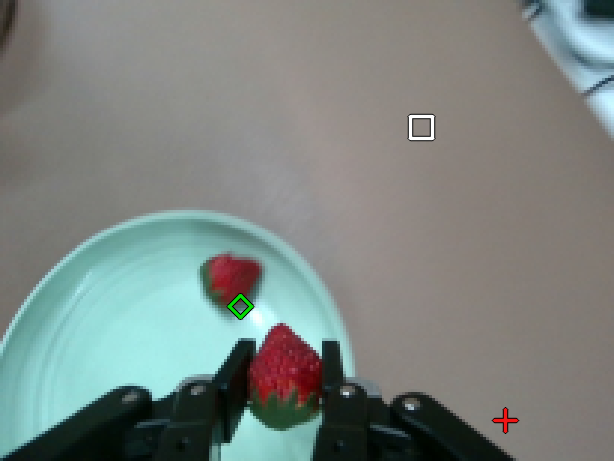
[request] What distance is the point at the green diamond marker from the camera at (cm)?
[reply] 22.8
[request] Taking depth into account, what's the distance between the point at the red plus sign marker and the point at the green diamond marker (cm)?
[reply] 16.5
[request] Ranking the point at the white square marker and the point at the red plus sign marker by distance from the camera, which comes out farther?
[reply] point at the white square marker
